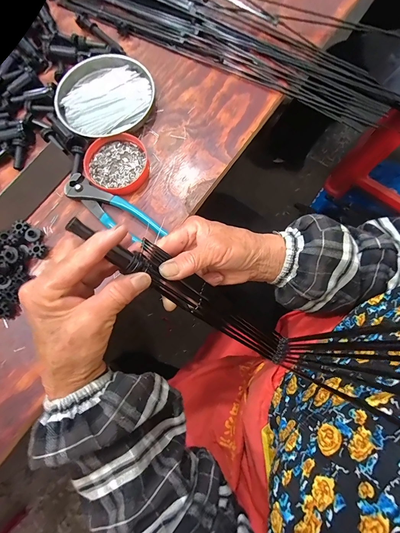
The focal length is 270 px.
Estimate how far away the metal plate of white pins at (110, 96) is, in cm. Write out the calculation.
Edge pixels: (54, 97), (154, 97)
Real size across the view ~ 13.9 cm
Size in pixels = 154 - 54 = 100 px
Depth = focal length * real size / size in pixels = 270 * 13.9 / 100 = 37.5 cm
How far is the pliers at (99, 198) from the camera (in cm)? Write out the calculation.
Edge pixels: (70, 175), (165, 236)
Real size across the view ~ 13.9 cm
Size in pixels = sqrt((165 - 70)**2 + (236 - 175)**2) = 113 px
Depth = focal length * real size / size in pixels = 270 * 13.9 / 113 = 33.2 cm
